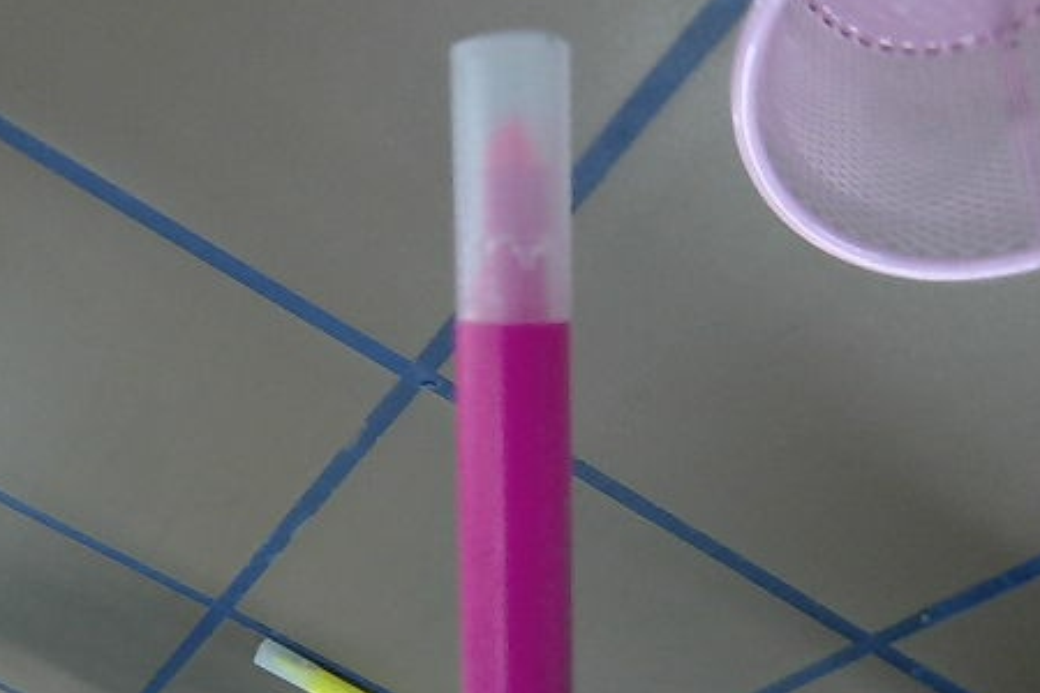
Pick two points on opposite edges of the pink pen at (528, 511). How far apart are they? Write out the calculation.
Real size ~ 1.4 cm
Edge pixels: (460, 512), (568, 511)
Size in pixels = sqrt((568 - 460)**2 + (512 - 511)**2) = 108 px
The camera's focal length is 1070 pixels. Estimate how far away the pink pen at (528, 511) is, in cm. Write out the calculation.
Depth = focal length * real size / size in pixels = 1070 * 1.4 / 108 = 13.9 cm
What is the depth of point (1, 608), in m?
0.669
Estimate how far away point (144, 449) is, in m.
0.511
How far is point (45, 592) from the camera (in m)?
0.639
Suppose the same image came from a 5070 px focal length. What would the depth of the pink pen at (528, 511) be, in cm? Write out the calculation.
Depth = focal length * real size / size in pixels = 5070 * 1.4 / 108 = 65.7 cm
